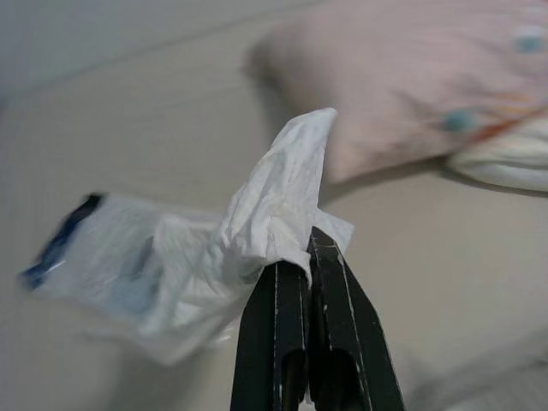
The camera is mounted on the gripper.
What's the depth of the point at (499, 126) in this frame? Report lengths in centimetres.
I'd estimate 43.0cm.

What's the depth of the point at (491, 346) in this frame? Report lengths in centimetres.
I'd estimate 38.7cm.

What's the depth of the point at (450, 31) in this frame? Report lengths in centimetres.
I'd estimate 43.8cm.

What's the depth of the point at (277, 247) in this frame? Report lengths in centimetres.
I'd estimate 8.2cm.

